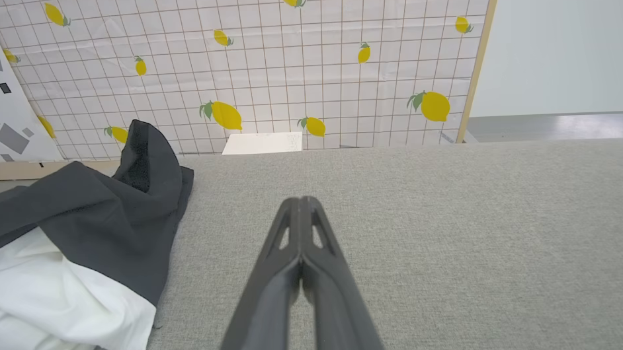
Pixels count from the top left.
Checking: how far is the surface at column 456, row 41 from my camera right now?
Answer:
The depth is 31.7 in.
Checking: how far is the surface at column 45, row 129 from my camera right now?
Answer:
The depth is 35.7 in.
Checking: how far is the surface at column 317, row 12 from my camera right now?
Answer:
The depth is 30.1 in.
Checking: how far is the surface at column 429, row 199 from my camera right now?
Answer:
The depth is 13.2 in.
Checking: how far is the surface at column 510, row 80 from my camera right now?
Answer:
The depth is 40.7 in.
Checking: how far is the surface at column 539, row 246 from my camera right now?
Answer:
The depth is 11.0 in.
